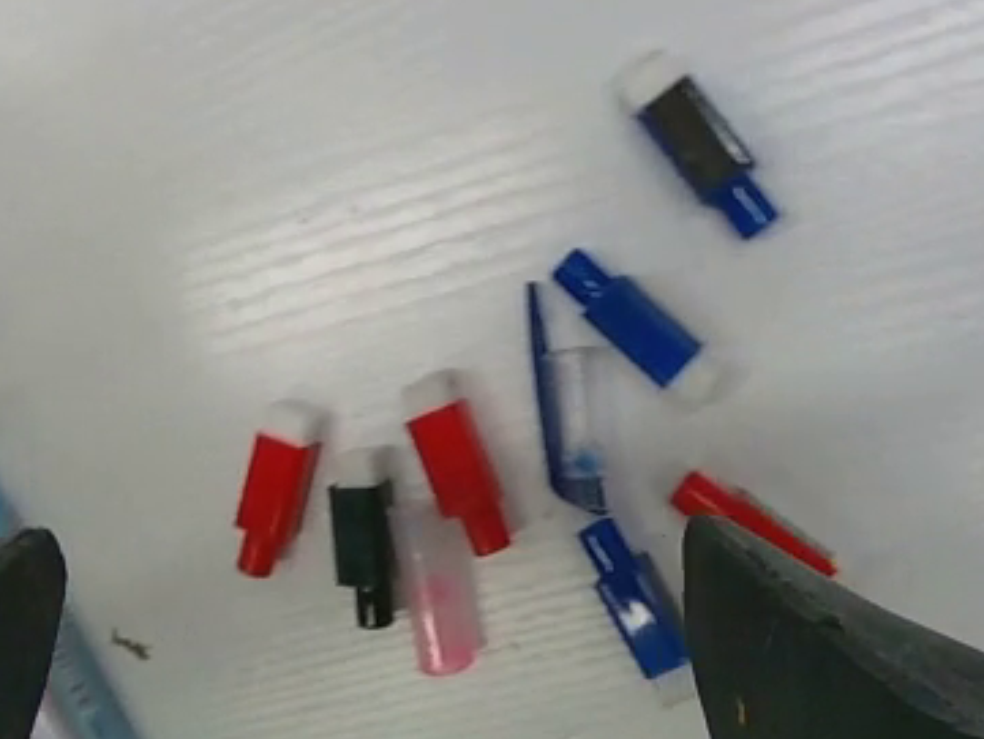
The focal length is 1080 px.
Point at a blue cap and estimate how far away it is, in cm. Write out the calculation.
Location: (658, 344)
Opposite edges: (563, 259), (682, 367)
Apparent size = sqrt((682 - 563)^2 + (367 - 259)^2) = 161 px
Real size: about 3.2 cm
Depth = focal length * real size / apparent size = 1080 * 3.2 / 161 = 21.5 cm
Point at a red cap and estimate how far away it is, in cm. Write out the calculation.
Location: (701, 494)
Opposite edges: (679, 487), (832, 559)
Apparent size = sqrt((832 - 679)^2 + (559 - 487)^2) = 169 px
Real size: about 3.4 cm
Depth = focal length * real size / apparent size = 1080 * 3.4 / 169 = 21.7 cm
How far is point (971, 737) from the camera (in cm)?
7.5
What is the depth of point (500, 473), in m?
0.239
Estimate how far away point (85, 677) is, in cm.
27.6
